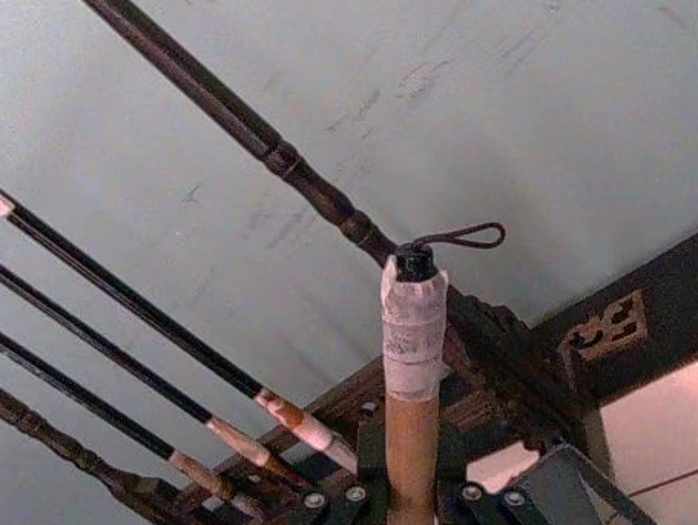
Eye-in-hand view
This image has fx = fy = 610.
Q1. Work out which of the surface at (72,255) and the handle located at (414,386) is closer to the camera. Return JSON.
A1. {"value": "handle located at (414,386)"}

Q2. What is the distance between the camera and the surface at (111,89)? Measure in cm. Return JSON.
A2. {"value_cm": 36.7}

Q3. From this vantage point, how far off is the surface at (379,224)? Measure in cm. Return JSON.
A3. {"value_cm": 38.4}

